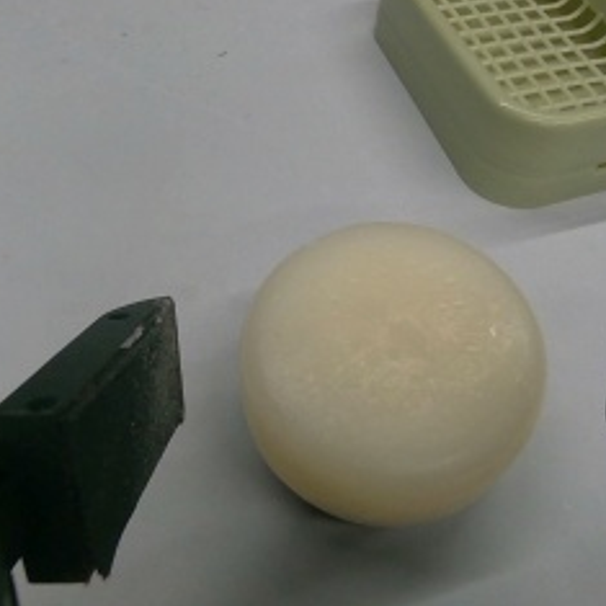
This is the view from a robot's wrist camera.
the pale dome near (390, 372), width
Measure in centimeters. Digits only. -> 6.2
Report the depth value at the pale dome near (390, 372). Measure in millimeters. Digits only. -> 109
